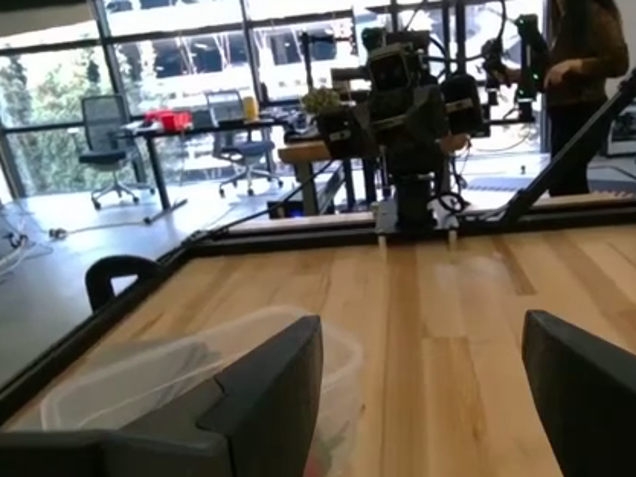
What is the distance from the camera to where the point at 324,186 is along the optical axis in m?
2.740

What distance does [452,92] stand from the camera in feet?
1.800

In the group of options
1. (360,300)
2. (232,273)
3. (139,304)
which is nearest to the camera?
(360,300)

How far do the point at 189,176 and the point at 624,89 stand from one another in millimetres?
4470

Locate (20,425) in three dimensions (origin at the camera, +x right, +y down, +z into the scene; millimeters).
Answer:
(-241, 154, 428)

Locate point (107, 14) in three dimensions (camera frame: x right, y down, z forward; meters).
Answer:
(-1.798, -1.936, 4.512)

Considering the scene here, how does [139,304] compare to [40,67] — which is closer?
[139,304]

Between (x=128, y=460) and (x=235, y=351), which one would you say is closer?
(x=128, y=460)

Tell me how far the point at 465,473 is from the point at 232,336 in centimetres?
18.9

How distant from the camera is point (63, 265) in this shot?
13.398 ft

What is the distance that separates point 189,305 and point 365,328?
0.245m

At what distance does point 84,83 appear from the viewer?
4736mm

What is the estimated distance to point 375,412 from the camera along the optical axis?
37.8cm

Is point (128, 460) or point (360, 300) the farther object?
point (360, 300)

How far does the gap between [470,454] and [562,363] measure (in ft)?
0.905

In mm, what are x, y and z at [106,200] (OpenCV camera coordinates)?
(-2028, -366, 5037)

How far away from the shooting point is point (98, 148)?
4.788 m

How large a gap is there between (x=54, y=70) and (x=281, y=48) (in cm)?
210.4

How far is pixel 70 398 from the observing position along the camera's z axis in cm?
31.8

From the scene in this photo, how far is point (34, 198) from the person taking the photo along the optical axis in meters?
5.087

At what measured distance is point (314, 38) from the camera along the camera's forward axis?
156.08 inches

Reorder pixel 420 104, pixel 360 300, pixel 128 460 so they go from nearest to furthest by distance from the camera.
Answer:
pixel 128 460 < pixel 420 104 < pixel 360 300

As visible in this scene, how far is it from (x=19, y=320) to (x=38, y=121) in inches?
96.08
